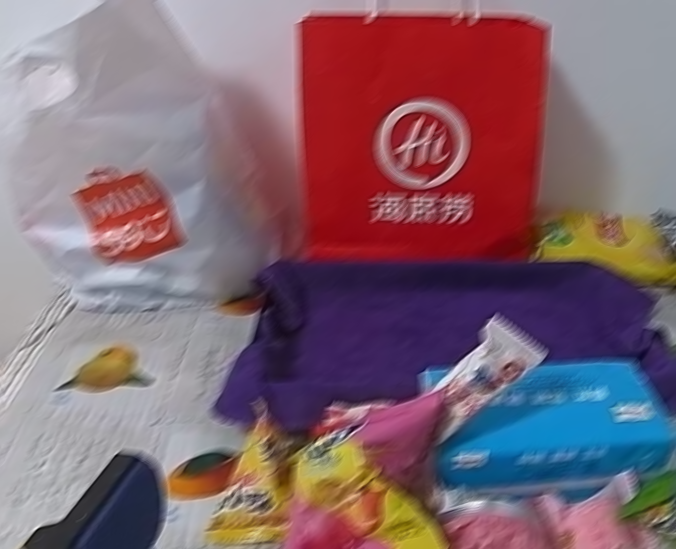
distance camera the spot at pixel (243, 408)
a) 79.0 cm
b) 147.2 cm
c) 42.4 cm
c
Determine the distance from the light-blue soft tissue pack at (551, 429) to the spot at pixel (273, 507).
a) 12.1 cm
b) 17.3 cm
b
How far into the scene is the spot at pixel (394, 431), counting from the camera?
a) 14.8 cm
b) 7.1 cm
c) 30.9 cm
c
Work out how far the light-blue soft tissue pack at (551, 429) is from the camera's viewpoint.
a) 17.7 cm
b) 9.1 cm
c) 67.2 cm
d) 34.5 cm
d
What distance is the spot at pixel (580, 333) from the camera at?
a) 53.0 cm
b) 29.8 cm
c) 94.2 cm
a
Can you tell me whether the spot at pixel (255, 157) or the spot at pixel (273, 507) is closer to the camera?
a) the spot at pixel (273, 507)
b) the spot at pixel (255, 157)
a
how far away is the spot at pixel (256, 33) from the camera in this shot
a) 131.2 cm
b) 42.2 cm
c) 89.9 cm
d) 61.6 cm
d
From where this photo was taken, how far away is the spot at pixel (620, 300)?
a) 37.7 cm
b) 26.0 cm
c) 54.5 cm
c
